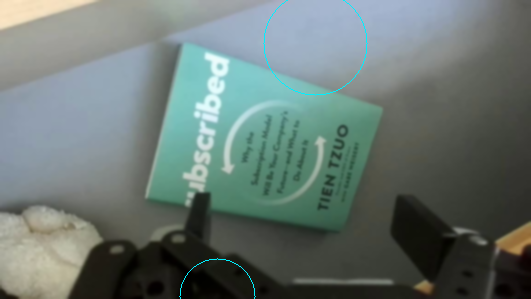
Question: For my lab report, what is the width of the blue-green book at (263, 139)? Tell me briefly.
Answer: Approximately 0.158 metres.

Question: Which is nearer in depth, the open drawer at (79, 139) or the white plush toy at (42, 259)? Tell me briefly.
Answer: The white plush toy is nearer the lens.

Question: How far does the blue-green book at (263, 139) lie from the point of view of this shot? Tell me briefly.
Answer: I'd say 0.365 metres.

